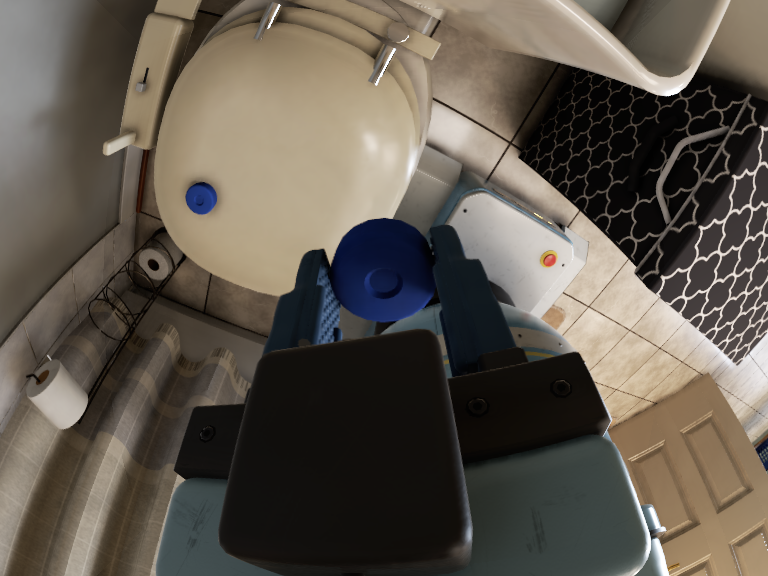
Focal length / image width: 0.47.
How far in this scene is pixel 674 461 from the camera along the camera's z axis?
50.71 inches

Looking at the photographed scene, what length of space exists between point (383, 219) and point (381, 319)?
0.145ft

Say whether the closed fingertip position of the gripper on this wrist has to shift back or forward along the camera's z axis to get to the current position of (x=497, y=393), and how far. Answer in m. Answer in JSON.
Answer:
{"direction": "back", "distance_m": 0.091}

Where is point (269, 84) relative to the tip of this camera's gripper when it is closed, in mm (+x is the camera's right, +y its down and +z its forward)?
(-136, -233, 207)

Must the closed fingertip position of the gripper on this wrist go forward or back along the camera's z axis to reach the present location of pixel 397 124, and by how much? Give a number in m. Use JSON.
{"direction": "forward", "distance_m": 0.245}

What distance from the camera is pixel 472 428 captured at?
0.205 ft

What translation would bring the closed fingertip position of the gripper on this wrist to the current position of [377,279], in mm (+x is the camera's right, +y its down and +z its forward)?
(-2, 7, -10)

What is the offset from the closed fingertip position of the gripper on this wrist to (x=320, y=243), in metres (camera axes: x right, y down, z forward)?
(-0.089, -0.052, 0.339)

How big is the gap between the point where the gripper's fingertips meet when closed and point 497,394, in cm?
9.9

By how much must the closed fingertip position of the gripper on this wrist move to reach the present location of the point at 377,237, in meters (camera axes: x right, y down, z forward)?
(-0.002, -0.008, -0.023)

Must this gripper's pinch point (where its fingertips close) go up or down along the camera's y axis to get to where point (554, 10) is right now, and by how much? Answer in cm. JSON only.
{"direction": "up", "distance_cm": 12.7}

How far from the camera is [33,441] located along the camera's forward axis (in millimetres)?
437

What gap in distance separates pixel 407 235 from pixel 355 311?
42 millimetres

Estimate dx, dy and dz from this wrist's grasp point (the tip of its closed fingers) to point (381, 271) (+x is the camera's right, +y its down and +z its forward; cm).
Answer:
(0.0, 0.4, -1.2)

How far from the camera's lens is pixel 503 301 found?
76.0 centimetres

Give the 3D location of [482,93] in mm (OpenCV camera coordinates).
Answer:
(235, -465, 746)

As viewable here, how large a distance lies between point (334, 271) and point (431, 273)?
0.039m

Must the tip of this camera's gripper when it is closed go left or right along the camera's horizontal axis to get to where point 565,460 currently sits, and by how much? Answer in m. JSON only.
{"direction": "right", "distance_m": 0.032}

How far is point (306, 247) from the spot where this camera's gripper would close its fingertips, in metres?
0.362

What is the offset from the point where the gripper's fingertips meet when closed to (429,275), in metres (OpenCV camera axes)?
(0.019, 0.006, -0.013)
